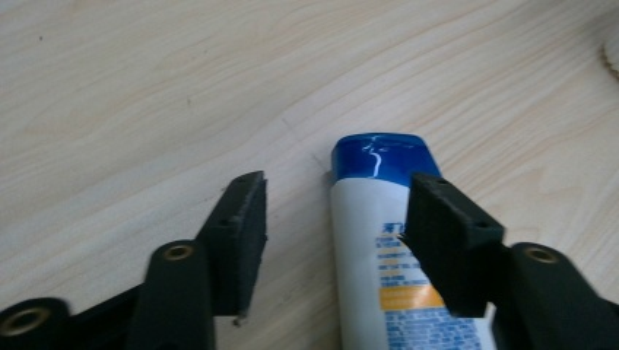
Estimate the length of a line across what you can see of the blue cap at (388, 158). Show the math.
Physical span: about 4.4 cm
Endpoints: (331, 154), (433, 162)
Apparent span = sqrt((433 - 331)^2 + (162 - 154)^2) = 102 px
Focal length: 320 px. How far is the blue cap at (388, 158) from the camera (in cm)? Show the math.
Depth = focal length * physical span / apparent span = 320 * 4.4 / 102 = 13.8 cm
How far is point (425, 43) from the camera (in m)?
0.204
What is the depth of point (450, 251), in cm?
7.6
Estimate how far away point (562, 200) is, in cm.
17.6
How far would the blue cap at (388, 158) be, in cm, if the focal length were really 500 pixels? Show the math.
Depth = focal length * physical span / apparent span = 500 * 4.4 / 102 = 21.6 cm
